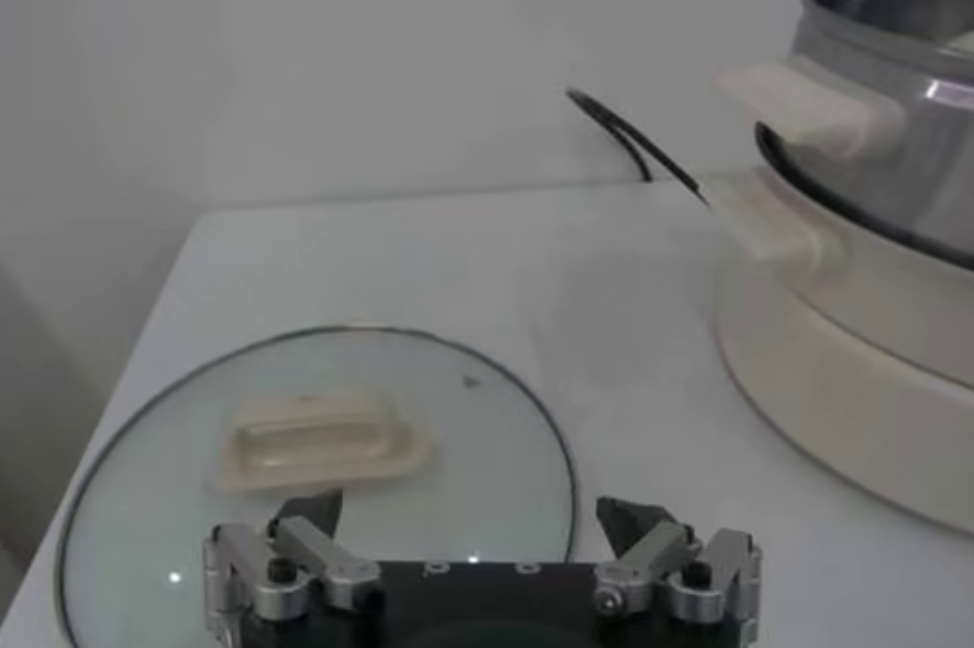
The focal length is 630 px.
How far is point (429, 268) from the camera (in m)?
0.53
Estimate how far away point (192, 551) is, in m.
0.32
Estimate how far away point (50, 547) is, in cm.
32.8
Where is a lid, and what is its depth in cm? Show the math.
Pixel: (462, 492)
Edges: (58, 598), (535, 398)
Size in pixels = sqrt((535 - 58)^2 + (598 - 398)^2) = 517 px
Actual size ≈ 28.1 cm
Distance from the camera = focal length * actual size / size in pixels = 630 * 28.1 / 517 = 34.2 cm
